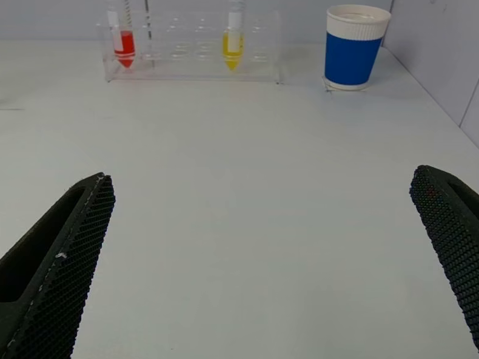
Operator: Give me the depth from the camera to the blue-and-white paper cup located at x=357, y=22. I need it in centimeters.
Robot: 45.6 cm.
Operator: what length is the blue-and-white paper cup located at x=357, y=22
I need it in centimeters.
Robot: 10.8 cm.
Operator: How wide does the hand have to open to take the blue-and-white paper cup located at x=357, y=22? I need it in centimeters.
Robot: 6.3 cm.
